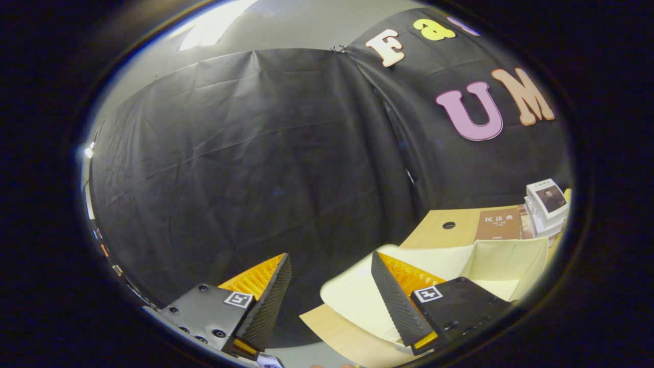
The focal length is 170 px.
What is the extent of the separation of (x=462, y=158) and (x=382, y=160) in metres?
0.442

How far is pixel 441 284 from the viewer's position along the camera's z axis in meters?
0.061

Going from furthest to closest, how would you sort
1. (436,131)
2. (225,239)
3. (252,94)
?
(436,131) → (252,94) → (225,239)

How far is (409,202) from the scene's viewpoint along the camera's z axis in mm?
875

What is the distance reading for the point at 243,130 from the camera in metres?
0.526

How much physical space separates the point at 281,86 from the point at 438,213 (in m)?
1.029

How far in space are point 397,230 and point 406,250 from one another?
1.090ft

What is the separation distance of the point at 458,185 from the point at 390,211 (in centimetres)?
42.2

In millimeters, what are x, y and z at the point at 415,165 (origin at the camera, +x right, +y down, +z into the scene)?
(490, -169, 886)

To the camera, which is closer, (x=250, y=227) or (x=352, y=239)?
(x=250, y=227)

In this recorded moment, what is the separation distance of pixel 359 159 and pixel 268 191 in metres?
0.450

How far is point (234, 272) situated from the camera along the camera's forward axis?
447 mm

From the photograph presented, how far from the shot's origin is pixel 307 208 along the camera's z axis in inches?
24.38

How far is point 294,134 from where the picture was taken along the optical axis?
24.66 inches

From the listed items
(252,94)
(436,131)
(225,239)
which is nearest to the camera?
(225,239)

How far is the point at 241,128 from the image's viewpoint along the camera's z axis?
0.523 m

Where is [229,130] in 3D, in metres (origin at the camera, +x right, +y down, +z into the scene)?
(-0.377, -0.254, 0.499)

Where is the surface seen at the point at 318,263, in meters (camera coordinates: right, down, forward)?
(-0.053, 0.338, 0.613)

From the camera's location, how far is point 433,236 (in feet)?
1.810

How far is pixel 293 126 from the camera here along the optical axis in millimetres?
627

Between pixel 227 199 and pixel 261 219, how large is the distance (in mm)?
142

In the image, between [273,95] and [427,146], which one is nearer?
[273,95]

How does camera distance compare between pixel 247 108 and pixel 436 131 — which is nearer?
pixel 247 108
